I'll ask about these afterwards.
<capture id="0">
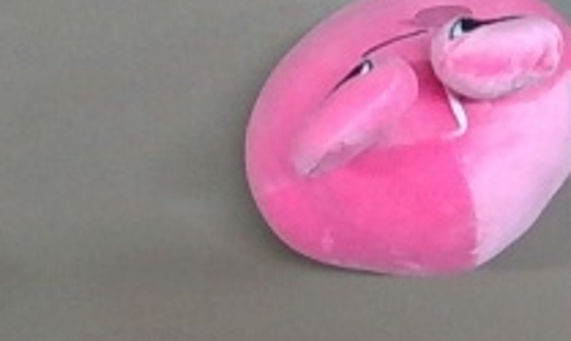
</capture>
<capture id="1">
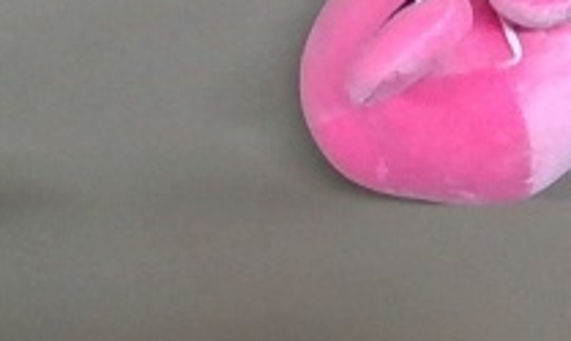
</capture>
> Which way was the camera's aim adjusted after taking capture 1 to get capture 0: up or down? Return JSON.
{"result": "up"}
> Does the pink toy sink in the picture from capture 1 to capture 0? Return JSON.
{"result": "yes"}
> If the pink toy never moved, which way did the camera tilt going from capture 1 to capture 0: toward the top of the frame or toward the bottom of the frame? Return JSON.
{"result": "toward the top of the frame"}
